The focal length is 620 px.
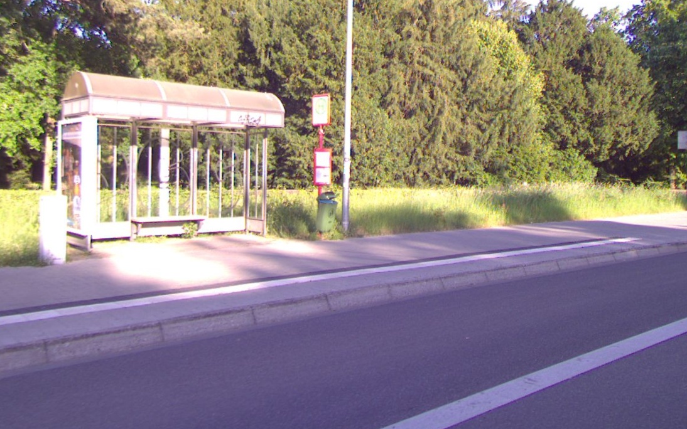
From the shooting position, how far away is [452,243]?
1204cm

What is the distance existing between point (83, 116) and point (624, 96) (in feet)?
147

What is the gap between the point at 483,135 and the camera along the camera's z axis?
40.1 metres

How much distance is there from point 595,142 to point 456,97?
1413 centimetres

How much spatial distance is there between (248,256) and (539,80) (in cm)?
4020

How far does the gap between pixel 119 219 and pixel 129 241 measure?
1.73m

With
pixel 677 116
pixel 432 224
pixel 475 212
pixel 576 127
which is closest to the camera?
pixel 432 224

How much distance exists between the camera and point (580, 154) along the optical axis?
47093 millimetres

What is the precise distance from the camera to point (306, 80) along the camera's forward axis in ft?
124

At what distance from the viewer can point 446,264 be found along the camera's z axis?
9.35 m

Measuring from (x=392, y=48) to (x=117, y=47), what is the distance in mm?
18062

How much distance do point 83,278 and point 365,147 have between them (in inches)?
1151

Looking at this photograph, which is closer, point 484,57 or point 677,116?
point 484,57

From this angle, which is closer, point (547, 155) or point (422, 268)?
point (422, 268)

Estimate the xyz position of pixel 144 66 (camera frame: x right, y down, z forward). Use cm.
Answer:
(-1093, -784, 3389)

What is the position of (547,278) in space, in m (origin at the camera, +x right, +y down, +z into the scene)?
(2.98, 0.89, 9.18)

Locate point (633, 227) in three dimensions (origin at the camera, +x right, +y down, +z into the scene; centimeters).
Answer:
(769, 33, 1655)

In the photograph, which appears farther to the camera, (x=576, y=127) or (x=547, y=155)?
(x=576, y=127)

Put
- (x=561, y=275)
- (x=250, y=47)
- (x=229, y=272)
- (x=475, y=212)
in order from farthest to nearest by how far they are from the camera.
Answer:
(x=250, y=47), (x=475, y=212), (x=561, y=275), (x=229, y=272)

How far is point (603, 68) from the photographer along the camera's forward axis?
156ft

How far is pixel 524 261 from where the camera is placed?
984 cm

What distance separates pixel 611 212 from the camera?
21490 mm

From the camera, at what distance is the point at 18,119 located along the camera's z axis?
106 ft
